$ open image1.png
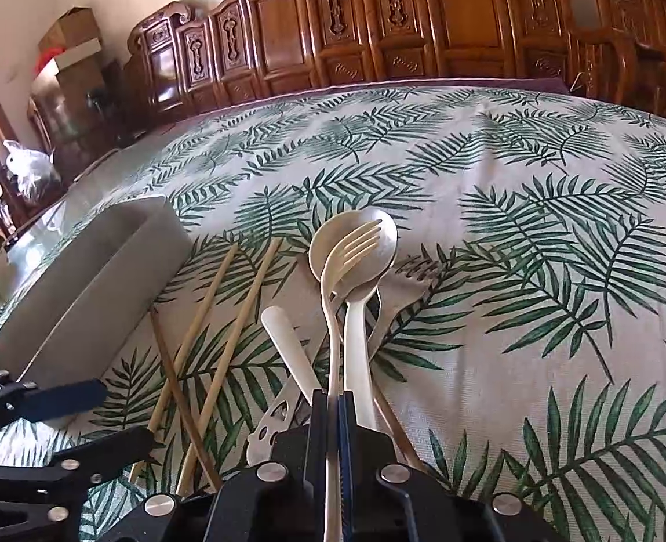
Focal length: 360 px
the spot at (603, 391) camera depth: 128 mm
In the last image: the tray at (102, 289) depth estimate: 217 mm
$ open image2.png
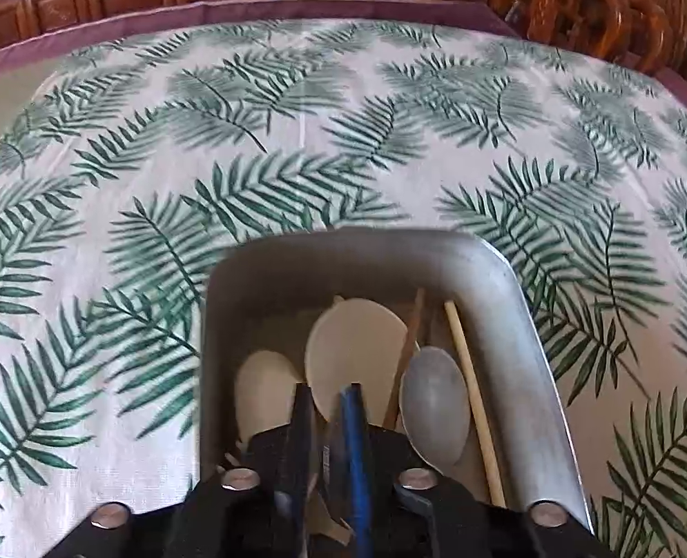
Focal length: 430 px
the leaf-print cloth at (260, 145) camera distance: 297 mm
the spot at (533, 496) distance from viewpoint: 139 mm
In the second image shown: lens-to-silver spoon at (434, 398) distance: 158 mm
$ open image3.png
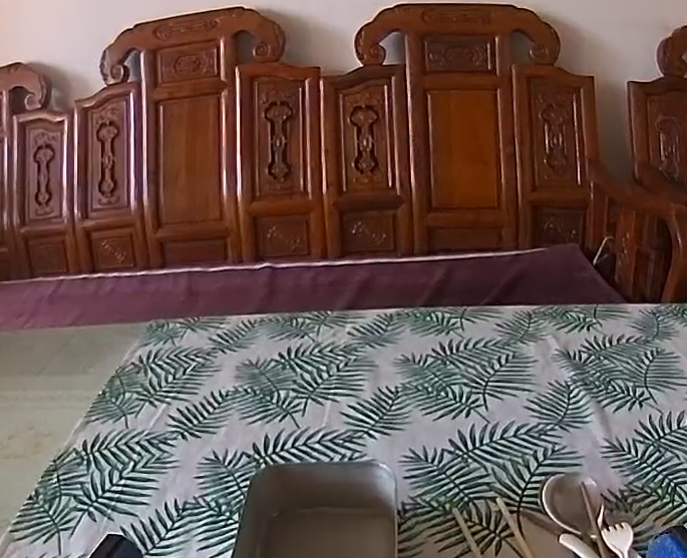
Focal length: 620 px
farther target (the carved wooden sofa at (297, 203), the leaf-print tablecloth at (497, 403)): the carved wooden sofa
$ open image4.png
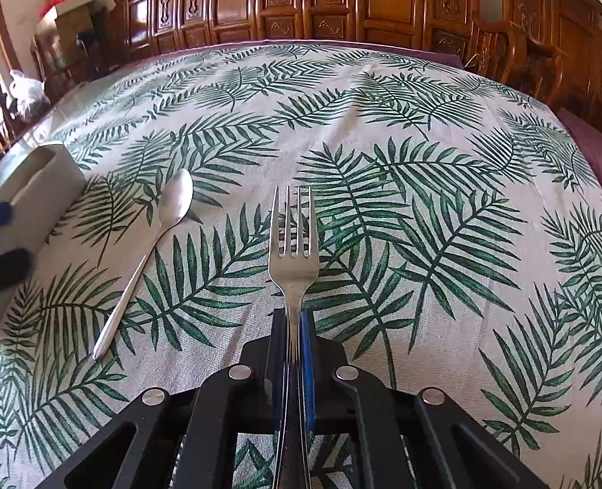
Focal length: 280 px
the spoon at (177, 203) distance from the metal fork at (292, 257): 96 mm
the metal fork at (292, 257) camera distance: 151 mm
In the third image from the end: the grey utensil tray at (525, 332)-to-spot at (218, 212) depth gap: 99 mm
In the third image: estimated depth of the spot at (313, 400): 711 mm
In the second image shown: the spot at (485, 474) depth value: 164 mm
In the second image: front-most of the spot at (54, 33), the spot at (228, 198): the spot at (228, 198)
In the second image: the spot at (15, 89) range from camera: 382 mm
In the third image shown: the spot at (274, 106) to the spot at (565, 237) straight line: 826 mm
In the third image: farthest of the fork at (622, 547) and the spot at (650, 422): the spot at (650, 422)
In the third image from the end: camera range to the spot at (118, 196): 257 mm
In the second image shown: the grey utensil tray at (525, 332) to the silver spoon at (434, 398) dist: 44 mm
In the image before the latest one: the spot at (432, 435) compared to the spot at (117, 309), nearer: the spot at (432, 435)
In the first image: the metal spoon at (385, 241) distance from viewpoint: 210 mm
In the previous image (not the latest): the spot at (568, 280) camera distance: 1306 mm
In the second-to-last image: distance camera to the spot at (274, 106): 1566 mm
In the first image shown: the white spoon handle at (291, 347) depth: 177 mm
